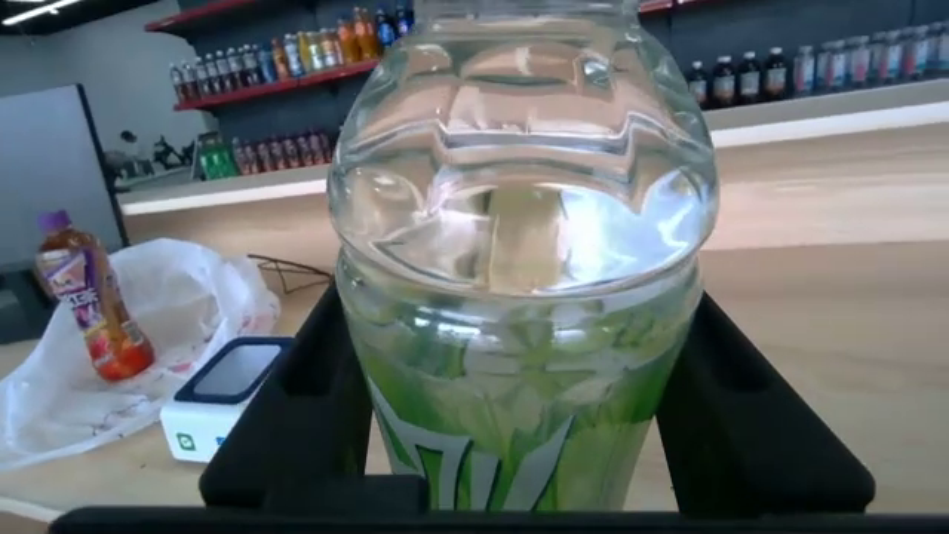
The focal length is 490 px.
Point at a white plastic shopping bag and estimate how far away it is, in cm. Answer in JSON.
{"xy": [199, 297], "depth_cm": 72.5}
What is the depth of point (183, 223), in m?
0.957
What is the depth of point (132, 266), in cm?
67.8
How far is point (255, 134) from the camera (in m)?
2.367
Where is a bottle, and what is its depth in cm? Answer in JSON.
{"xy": [74, 266], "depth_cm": 56.7}
